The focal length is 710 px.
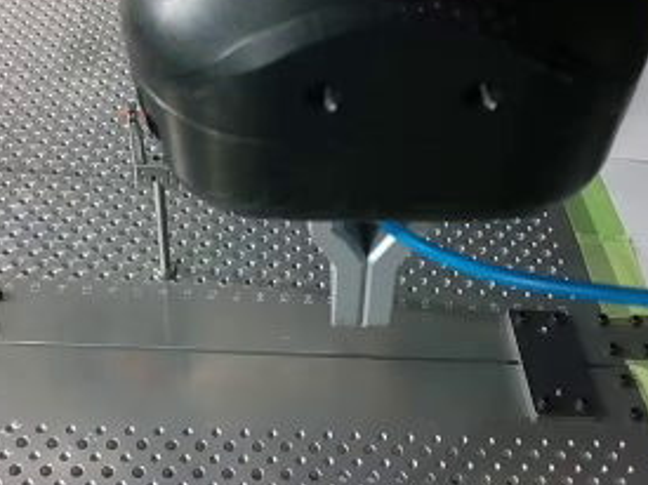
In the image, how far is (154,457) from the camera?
487 mm

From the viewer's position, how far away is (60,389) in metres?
0.510

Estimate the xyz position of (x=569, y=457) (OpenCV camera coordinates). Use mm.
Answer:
(178, 157, 524)

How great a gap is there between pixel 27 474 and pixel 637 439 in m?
0.437

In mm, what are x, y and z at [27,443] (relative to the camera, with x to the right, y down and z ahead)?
(-203, 138, 483)

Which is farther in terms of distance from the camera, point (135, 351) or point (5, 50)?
point (5, 50)

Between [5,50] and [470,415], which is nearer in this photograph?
[470,415]

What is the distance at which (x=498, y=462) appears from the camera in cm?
51.4

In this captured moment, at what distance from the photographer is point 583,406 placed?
21.71 inches

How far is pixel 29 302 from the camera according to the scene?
1.832 feet

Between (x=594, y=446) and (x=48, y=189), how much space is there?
1.649ft

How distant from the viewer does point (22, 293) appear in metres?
0.563

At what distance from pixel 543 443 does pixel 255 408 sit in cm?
21.3

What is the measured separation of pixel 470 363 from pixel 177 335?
0.232m

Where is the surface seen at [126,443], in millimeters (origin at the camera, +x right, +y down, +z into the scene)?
(-137, 139, 488)

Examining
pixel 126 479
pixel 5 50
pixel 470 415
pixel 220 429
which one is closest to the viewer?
pixel 126 479

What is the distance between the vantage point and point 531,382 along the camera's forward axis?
56.0 centimetres

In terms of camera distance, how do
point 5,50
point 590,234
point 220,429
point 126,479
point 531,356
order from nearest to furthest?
point 126,479 → point 220,429 → point 531,356 → point 590,234 → point 5,50

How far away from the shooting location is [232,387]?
52.9 centimetres

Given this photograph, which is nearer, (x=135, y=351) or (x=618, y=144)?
(x=135, y=351)

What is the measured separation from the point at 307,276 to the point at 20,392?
0.242 meters

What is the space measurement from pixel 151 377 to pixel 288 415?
0.105 metres

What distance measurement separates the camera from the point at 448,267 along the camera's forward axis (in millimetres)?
637
